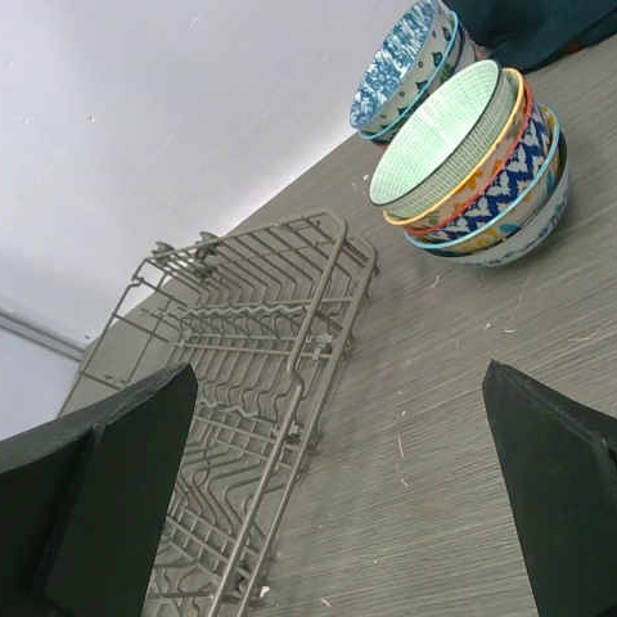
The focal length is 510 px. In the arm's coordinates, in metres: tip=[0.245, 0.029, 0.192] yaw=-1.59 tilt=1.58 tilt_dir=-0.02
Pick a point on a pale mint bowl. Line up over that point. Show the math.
Pale mint bowl: pixel (468, 106)
Where the gripper would land: (580, 526)
Error right in the image ≈ 0.035 m (measured parallel to the ground, though from here the point appears left of the landing spot)
Error up in the image ≈ 0.249 m
Image right, in the arm's axes = (cos(yaw), sin(yaw)) = (cos(-1.59), sin(-1.59)) = (-0.019, -1.000)
Image up, in the arm's axes = (-sin(yaw), cos(yaw)) = (1.000, -0.019)
Move = error right × image right + error up × image up = 0.035 × (-0.019, -1.000) + 0.249 × (1.000, -0.019) = (0.248, -0.040) m
Goal = tip + move = (0.245, 0.029) + (0.248, -0.040) = (0.493, -0.011) m
Distance to move = √(0.248² + (-0.040)²) = 0.251 m
Lined up before the move (within 0.02 m)? 0.251 ≥ 0.02, so no
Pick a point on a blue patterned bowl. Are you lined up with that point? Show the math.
Blue patterned bowl: pixel (399, 54)
Where the gripper would land: (580, 526)
Error right in the image ≈ -0.010 m
Error up in the image ≈ 0.400 m
Image right, in the arm's axes = (cos(yaw), sin(yaw)) = (cos(-1.59), sin(-1.59)) = (-0.019, -1.000)
Image up, in the arm's axes = (-sin(yaw), cos(yaw)) = (1.000, -0.019)
Move = error right × image right + error up × image up = -0.010 × (-0.019, -1.000) + 0.400 × (1.000, -0.019) = (0.400, 0.002) m
Goal = tip + move = (0.245, 0.029) + (0.400, 0.002) = (0.645, 0.031) m
Distance to move = √(0.400² + 0.002²) = 0.400 m
Lined up (within 0.02 m)? 0.400 ≥ 0.02, so no
